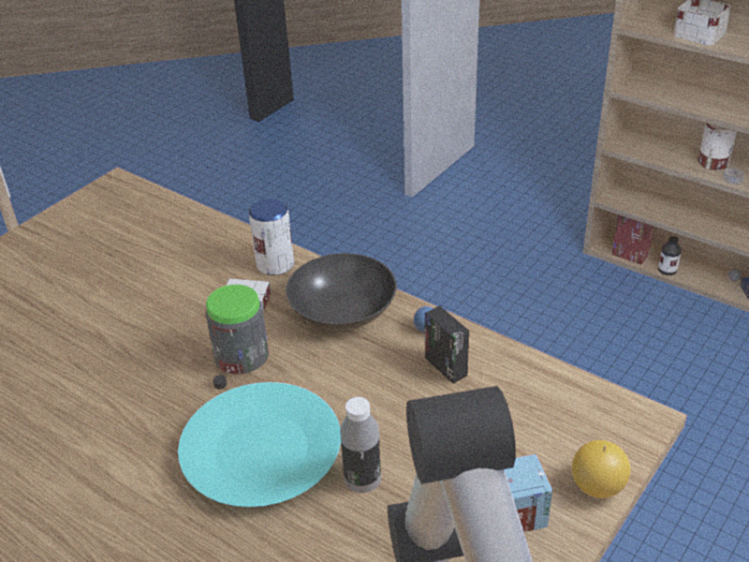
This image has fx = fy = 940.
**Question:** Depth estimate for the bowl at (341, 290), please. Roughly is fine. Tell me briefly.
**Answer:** 1.6 m, roughly.

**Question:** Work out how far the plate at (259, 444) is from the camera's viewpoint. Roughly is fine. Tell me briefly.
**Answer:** It's 1.3 m away.

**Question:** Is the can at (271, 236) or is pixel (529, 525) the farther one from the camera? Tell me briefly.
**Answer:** The can at (271, 236), I'd say.

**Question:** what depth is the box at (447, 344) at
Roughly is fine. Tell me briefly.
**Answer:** About 1.4 m.

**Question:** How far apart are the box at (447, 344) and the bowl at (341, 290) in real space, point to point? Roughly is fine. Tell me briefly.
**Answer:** The distance is about 0.3 m.

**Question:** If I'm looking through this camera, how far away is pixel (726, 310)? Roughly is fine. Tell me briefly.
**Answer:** About 2.9 m.

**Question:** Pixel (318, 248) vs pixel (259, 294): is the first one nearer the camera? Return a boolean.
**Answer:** False

